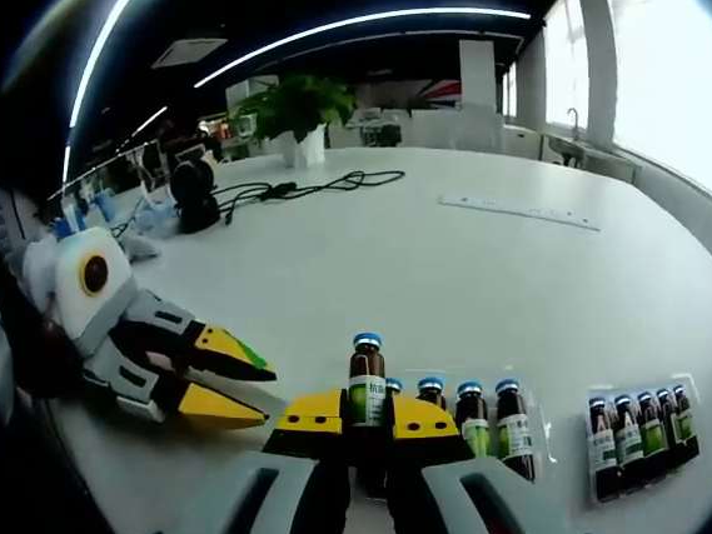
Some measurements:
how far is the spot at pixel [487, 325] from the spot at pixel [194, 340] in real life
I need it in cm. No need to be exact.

around 22 cm

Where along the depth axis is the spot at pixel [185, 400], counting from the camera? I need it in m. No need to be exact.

around 0.11 m

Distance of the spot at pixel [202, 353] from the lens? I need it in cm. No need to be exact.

around 14 cm

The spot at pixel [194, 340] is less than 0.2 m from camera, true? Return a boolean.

true

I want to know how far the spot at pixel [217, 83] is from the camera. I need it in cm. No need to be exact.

around 449 cm

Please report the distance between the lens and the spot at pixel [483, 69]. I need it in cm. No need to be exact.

around 358 cm

